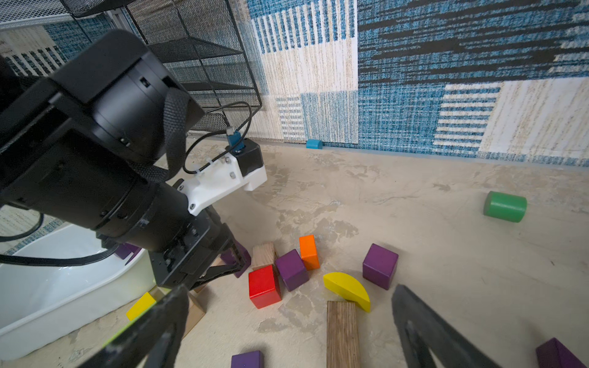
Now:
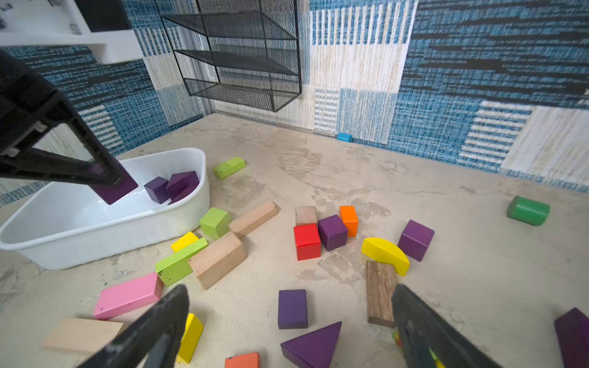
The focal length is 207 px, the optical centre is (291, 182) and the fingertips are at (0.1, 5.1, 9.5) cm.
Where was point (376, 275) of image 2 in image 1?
[335, 320]
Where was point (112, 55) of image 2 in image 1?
out of view
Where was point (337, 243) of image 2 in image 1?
[298, 282]
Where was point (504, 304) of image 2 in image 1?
[480, 333]
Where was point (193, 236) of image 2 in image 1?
[149, 297]
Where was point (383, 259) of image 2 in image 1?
[344, 297]
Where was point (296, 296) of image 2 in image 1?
[249, 360]
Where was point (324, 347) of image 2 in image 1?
out of view
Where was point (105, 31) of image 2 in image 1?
out of view
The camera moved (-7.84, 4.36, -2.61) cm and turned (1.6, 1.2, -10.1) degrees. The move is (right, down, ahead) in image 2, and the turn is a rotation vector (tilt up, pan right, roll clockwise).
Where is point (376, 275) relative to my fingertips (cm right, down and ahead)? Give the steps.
Same point in image 1: (335, 320)
Lens distortion: small
Without the rotation = (335, 320) rotated by (-1.6, -1.2, 10.1) degrees = (306, 333)
Disparity in x = 306 - 376 = -70 px
Pixels from centre = 306 - 291 = 15 px
Depth = (focal length * move right - pixels from centre * move ahead) / disparity = (207 * (-7.84) - 15 * (-2.61)) / (-70) = (-1622.88 - (-39.15)) / (-70) = -1583.73 / (-70) = 22.6 cm
Right of the camera ≈ 9.3 cm
Down from the camera ≈ 9.5 cm
Offset = (right, down, depth) - fingertips = (9.3, 9.5, 22.6) - (0.1, 5.1, 9.5) = (9.2, 4.4, 13.1) cm
Is that point where the fingertips would close? no
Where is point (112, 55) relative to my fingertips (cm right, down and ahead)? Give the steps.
Same point in image 1: out of view, so can't triangulate
Estimated depth ≈ 16.8 cm
Right of the camera ≈ -14.5 cm
Down from the camera ≈ -9.7 cm
Offset = (right, down, depth) - fingertips = (-14.5, -9.7, 16.8) - (0.1, 5.1, 9.5) = (-14.6, -14.8, 7.3) cm
Is that point where the fingertips would close? no
